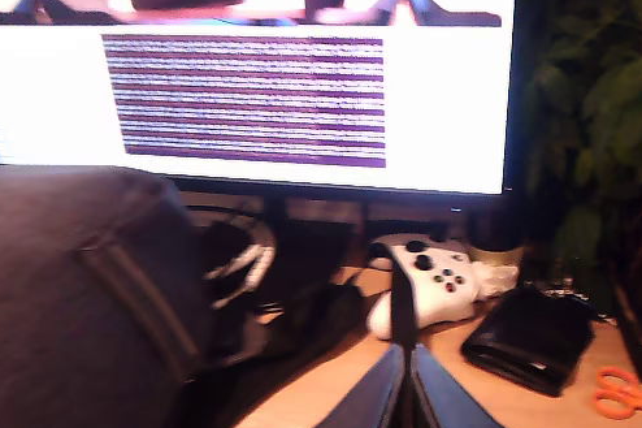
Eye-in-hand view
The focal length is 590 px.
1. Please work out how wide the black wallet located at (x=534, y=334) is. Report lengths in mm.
approximately 86 mm
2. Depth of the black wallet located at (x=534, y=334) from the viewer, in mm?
approximately 519 mm
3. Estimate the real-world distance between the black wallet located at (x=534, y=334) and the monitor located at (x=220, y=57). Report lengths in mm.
approximately 377 mm
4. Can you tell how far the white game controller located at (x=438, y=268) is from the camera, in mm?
approximately 578 mm
